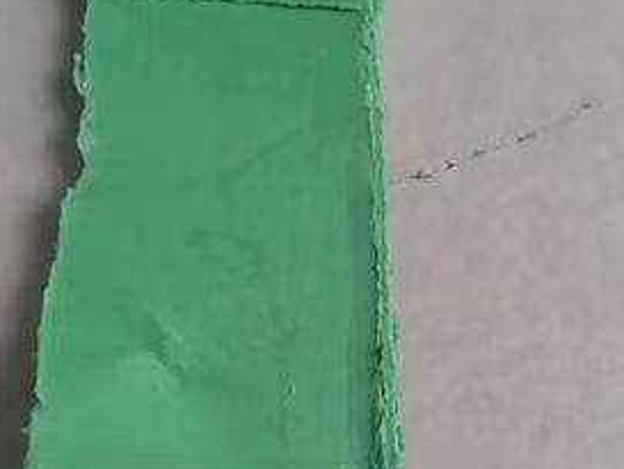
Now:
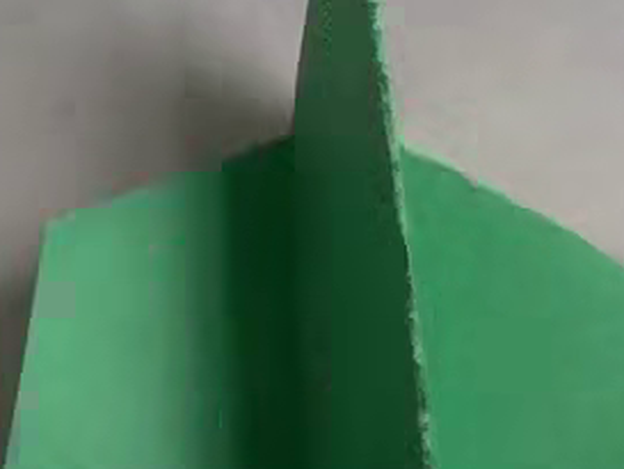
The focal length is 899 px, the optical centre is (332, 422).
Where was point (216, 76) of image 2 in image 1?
out of view
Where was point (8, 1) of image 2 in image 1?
out of view
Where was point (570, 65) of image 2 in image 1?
out of view
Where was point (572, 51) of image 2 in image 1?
out of view
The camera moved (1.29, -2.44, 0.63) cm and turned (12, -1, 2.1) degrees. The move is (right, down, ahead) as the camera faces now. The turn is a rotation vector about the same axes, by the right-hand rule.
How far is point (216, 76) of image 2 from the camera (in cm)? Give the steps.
Same point in image 1: out of view, so can't triangulate
Depth ≈ 16.0 cm
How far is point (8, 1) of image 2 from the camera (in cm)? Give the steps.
Same point in image 1: out of view, so can't triangulate
Depth ≈ 16.6 cm
